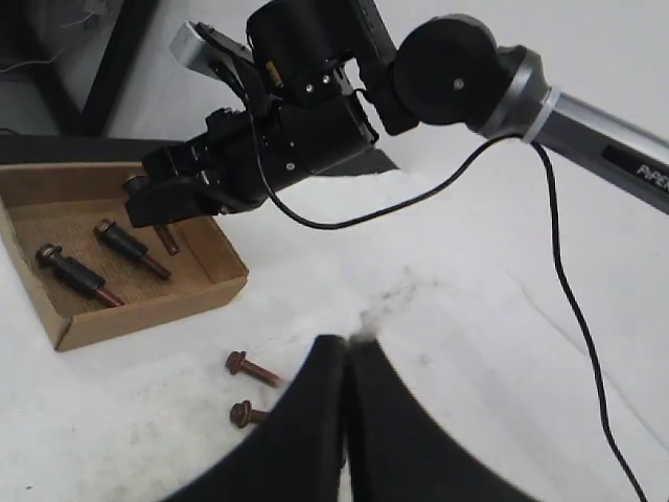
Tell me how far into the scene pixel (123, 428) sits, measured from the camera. 34.8 cm
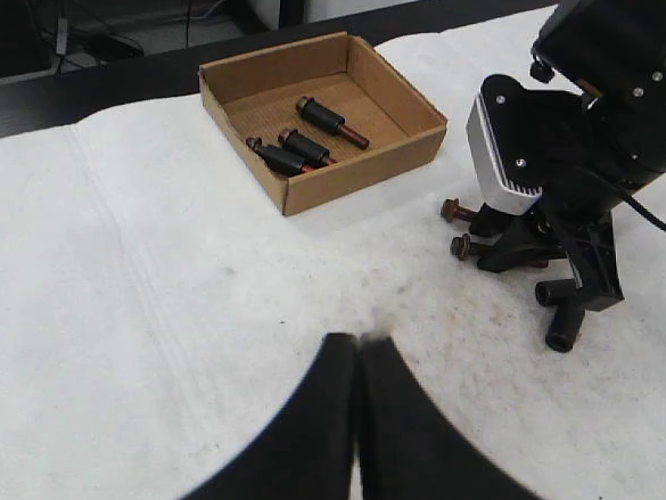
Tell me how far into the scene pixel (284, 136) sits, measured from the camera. 46.1 cm
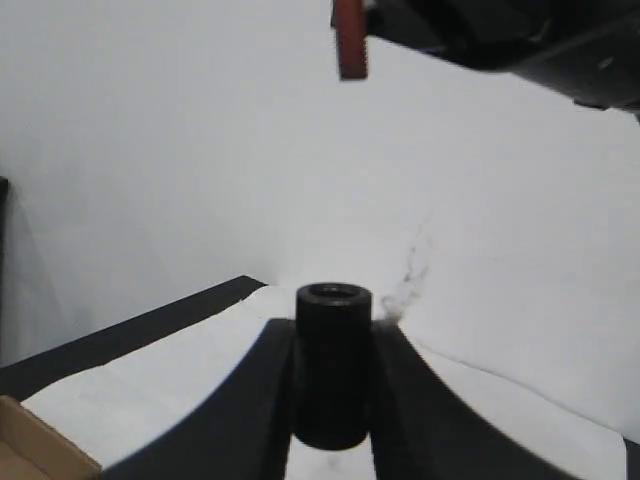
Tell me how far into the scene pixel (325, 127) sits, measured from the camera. 77.4 cm
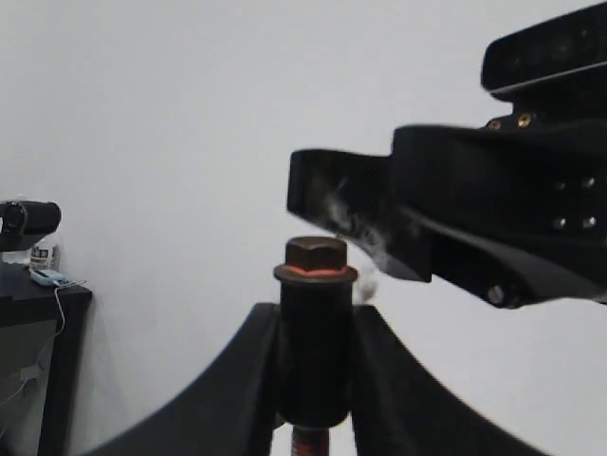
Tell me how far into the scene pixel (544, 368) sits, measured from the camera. 68.6 cm
